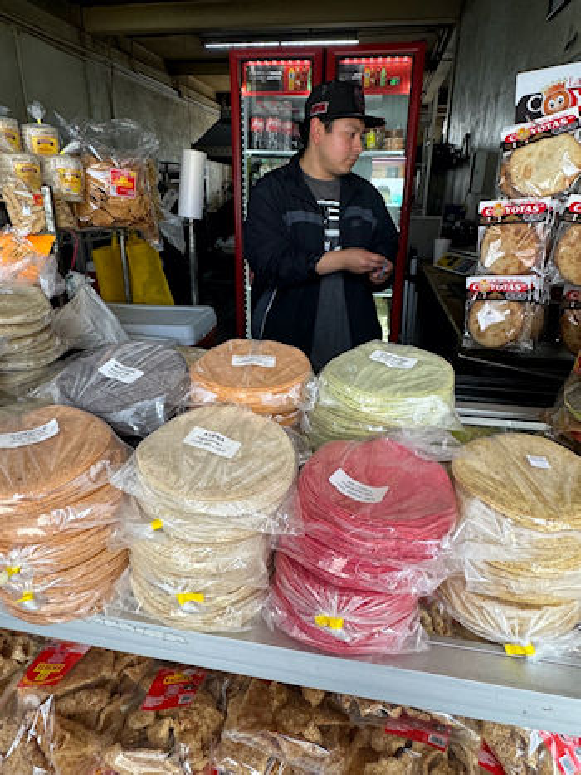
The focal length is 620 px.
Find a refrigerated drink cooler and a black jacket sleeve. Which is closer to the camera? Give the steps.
Refrigerated drink cooler: pixel (281, 140), depth ≈ 382.1 cm
Black jacket sleeve: pixel (274, 243), depth ≈ 232.4 cm
Compare the depths: 232.4 < 382.1
Closer: black jacket sleeve
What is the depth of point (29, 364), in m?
1.40
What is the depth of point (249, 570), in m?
1.05
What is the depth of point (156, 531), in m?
1.03
